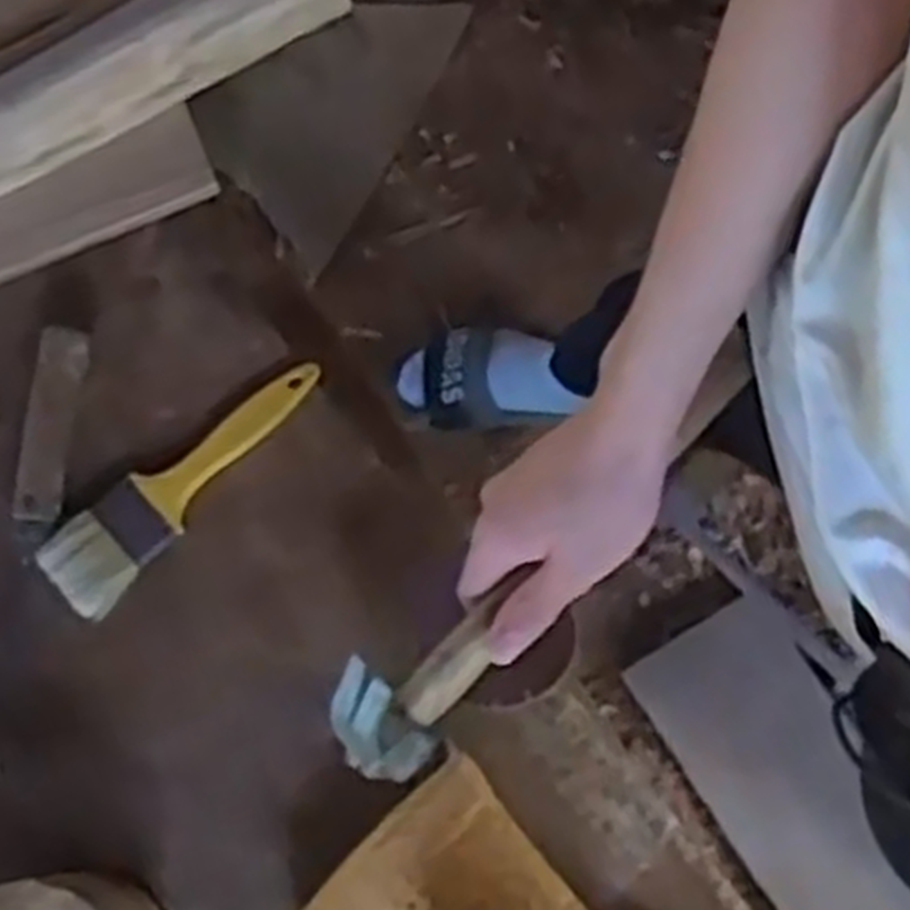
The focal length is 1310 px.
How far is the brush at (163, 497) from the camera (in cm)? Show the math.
Edges: (66, 604), (309, 361)
Actual size across the view ~ 19.0 cm
Size in pixels = sqrt((309 - 66)**2 + (604 - 361)**2) = 344 px
Depth = focal length * actual size / size in pixels = 1310 * 19.0 / 344 = 72.4 cm
